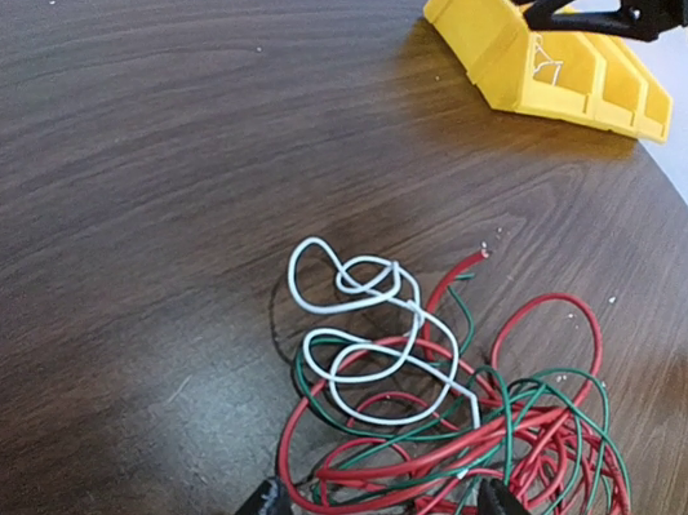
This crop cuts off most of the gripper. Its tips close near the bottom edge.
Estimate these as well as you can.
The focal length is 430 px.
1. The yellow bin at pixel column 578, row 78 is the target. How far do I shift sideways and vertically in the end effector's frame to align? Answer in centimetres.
right 19.0cm and up 11.2cm
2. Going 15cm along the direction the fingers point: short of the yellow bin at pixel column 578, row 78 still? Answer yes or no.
yes
